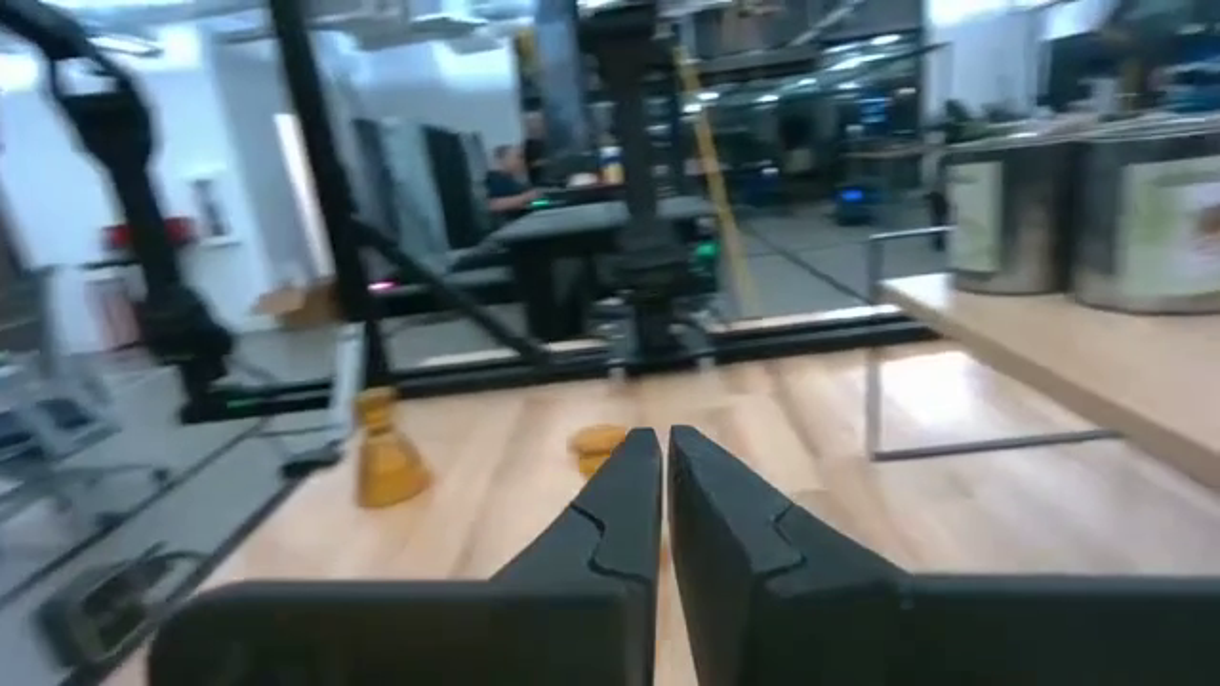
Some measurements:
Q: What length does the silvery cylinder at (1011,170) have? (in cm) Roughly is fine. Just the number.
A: 10
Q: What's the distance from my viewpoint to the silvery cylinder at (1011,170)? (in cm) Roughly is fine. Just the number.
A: 36
